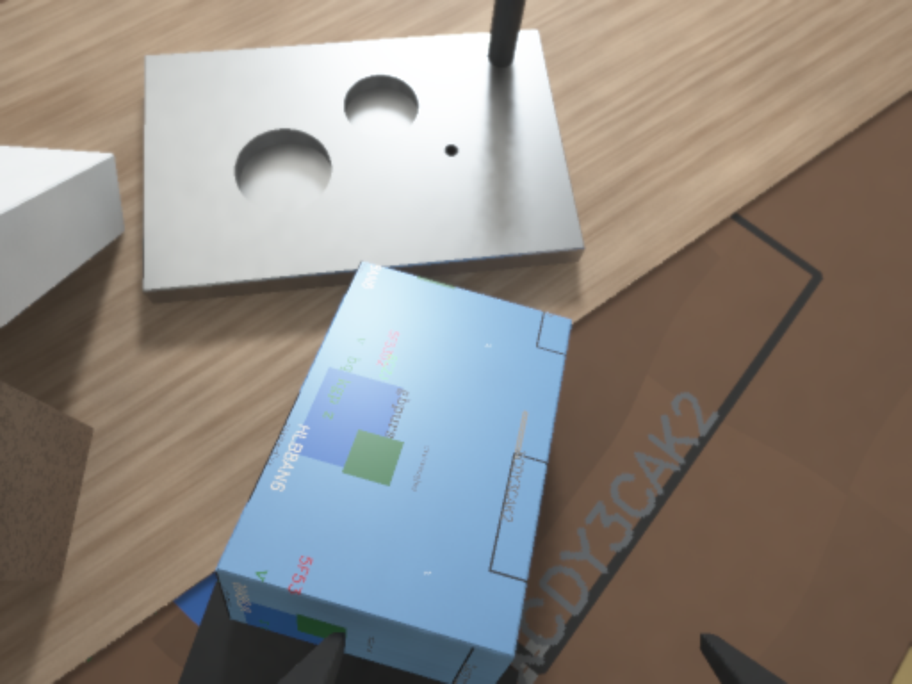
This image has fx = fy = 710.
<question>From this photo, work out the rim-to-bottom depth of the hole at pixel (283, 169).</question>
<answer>0.7cm.</answer>
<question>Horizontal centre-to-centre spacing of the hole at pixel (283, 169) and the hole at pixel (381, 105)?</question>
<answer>3.9cm.</answer>
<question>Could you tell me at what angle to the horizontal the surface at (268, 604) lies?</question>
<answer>70°.</answer>
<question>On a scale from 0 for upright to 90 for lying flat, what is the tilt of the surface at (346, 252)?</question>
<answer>90°.</answer>
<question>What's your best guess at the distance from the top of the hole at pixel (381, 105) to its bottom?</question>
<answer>0.7cm.</answer>
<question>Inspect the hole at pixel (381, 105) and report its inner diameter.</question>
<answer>2.5cm.</answer>
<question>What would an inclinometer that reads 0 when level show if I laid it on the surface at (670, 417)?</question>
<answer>0°.</answer>
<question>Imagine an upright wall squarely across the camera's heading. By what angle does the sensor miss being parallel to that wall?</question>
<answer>70°.</answer>
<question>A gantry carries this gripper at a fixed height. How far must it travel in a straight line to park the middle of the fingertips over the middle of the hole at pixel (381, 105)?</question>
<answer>16.4cm.</answer>
